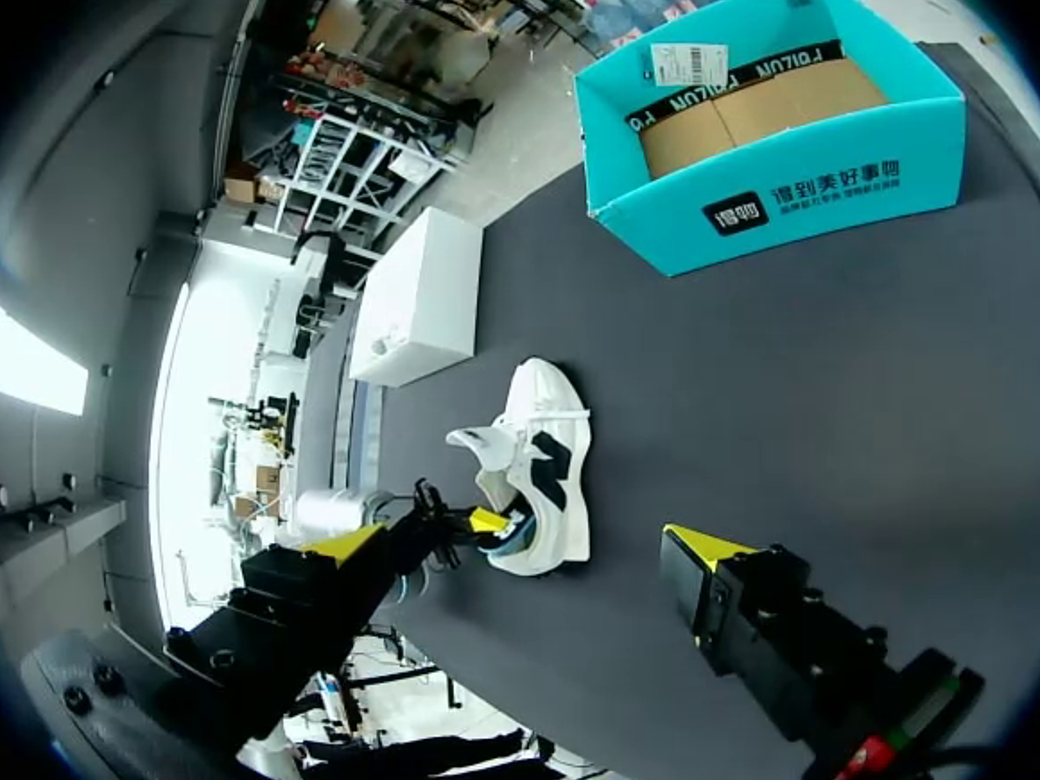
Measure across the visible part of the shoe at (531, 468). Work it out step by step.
Physical size: about 14.1 cm
Endpoints: (480, 487), (586, 449)
Size in pixels = sqrt((586 - 480)^2 + (487 - 449)^2) = 113 px
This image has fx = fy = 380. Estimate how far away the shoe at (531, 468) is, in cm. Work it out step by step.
Depth = focal length * physical size / size in pixels = 380 * 14.1 / 113 = 47.4 cm
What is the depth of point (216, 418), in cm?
129.8
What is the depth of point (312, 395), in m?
2.076
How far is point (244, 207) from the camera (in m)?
3.579
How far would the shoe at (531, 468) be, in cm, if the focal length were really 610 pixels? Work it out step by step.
Depth = focal length * physical size / size in pixels = 610 * 14.1 / 113 = 76.1 cm
